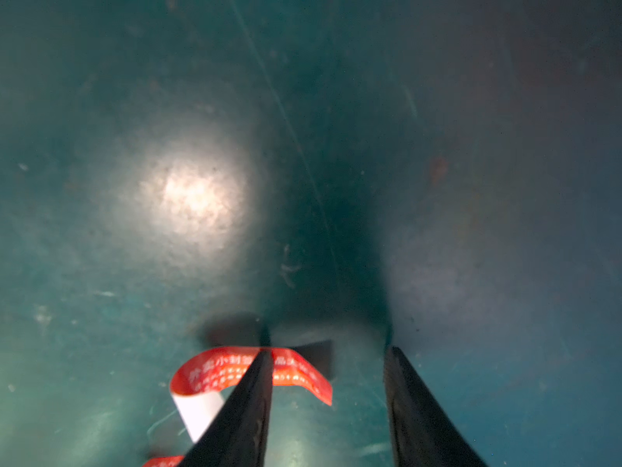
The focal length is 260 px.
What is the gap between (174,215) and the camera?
2.80 inches

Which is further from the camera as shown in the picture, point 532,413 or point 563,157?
point 532,413

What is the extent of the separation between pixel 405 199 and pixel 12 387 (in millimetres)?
151

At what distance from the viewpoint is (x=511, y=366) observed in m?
0.106

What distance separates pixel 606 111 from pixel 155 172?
11.3 centimetres

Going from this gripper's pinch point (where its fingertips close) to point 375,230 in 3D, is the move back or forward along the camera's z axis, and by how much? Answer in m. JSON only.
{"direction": "back", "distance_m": 0.023}

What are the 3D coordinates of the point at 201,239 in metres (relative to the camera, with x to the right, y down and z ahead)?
(-0.030, 0.001, 0.075)

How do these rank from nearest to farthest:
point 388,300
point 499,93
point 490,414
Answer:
point 499,93 < point 388,300 < point 490,414

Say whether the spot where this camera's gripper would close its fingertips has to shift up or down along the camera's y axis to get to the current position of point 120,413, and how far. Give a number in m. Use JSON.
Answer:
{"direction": "down", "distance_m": 0.022}

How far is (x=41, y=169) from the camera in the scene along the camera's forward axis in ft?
0.213

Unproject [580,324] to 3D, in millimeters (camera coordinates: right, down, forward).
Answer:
(102, 32, 95)

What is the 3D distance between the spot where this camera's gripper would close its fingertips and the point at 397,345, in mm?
28

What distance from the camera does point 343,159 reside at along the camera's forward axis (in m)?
0.064

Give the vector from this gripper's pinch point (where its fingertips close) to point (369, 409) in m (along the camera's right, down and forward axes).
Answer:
(0.020, 0.026, 0.019)

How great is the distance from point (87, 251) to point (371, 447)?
0.143 m

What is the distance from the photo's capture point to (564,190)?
2.74 inches

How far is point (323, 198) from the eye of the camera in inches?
2.72

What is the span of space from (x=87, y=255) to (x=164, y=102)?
48 mm

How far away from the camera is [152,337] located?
0.093 metres

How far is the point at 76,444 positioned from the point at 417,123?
0.179 meters

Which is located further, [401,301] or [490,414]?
[490,414]

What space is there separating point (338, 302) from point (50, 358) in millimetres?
101

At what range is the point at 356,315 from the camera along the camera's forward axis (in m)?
0.090

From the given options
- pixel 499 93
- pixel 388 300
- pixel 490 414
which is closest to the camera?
pixel 499 93

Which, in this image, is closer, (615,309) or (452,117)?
(452,117)

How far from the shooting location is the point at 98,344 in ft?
0.309

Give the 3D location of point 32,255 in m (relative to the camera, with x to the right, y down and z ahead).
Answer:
(-0.076, 0.005, 0.077)
